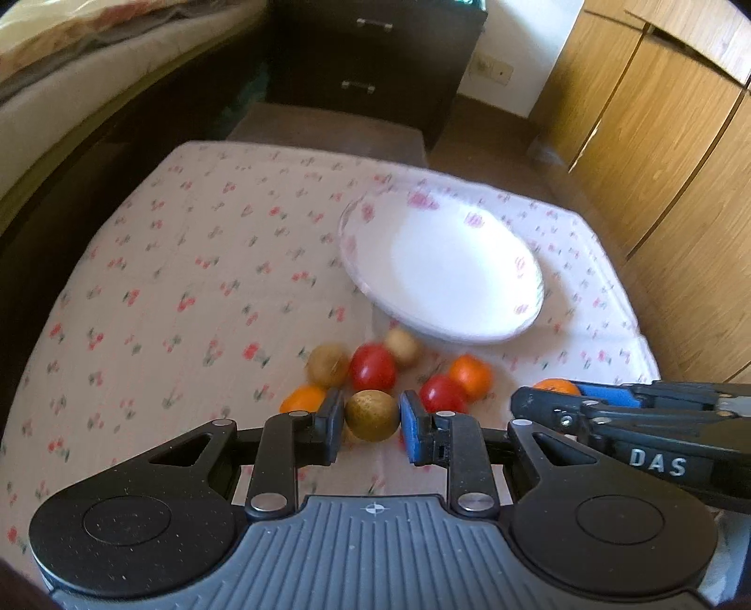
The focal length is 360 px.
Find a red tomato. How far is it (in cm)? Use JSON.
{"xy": [371, 367], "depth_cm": 21.3}
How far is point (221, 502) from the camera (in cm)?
5.8
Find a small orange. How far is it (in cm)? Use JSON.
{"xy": [473, 373], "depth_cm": 22.9}
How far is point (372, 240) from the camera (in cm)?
30.1
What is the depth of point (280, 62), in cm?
72.3
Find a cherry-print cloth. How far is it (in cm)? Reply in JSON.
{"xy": [191, 312], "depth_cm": 22.7}
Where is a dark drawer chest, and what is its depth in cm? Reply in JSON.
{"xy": [392, 60], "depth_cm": 74.1}
